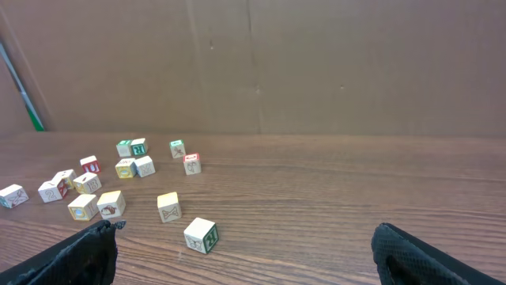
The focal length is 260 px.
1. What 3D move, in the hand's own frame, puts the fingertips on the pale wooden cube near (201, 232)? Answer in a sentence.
Move 6.3 cm left, 16.4 cm down and 17.1 cm forward.
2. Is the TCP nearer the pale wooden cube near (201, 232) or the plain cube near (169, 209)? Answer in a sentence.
The pale wooden cube sits closer.
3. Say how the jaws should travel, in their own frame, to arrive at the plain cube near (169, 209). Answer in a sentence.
In the end effector's frame, the offset from the fingertips to the plain cube near (169, 209) is 12.2 cm left, 17.9 cm down and 23.2 cm forward.
